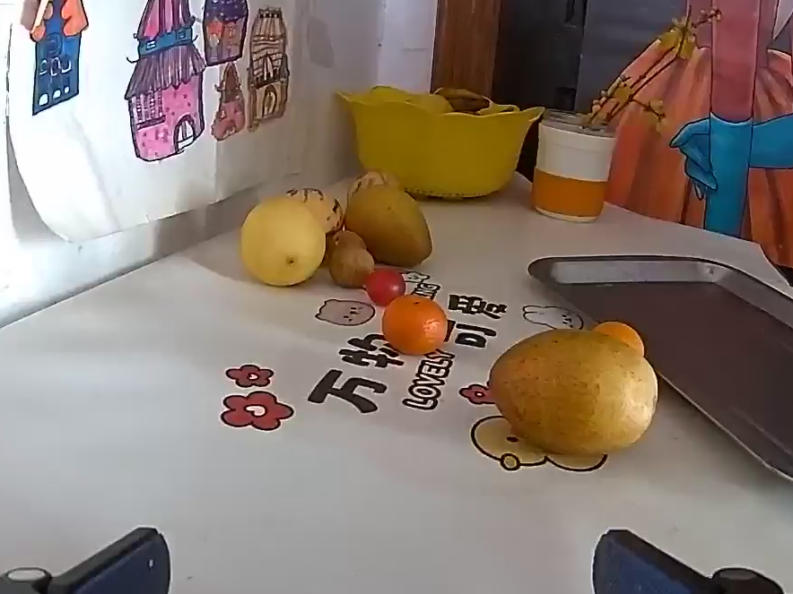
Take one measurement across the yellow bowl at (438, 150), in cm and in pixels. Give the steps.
Physical size ~ 16.5 cm
Opposite edges: (356, 135), (518, 157)
Size in the image = sqrt((518 - 356)**2 + (157 - 135)**2) = 163 px
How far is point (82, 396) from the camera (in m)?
0.256
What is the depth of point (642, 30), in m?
0.837
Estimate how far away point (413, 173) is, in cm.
63.0
